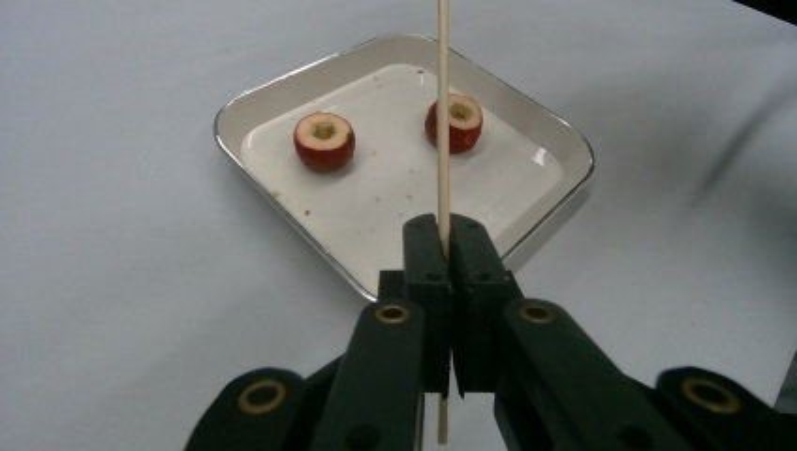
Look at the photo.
- Does the fruit at pixel column 322, row 132 measure under 5.4 centimetres across?
A: Yes
B: No
- A: Yes
- Considering the location of the fruit at pixel column 322, row 132, what displacement along the camera's left/right, up/down and forward/back would the white tray at pixel column 523, row 170 need to reach it?
A: 10.5 centimetres right / 1.6 centimetres up / 1.8 centimetres back
B: 10.5 centimetres left / 1.6 centimetres up / 1.8 centimetres back
- B: 10.5 centimetres left / 1.6 centimetres up / 1.8 centimetres back
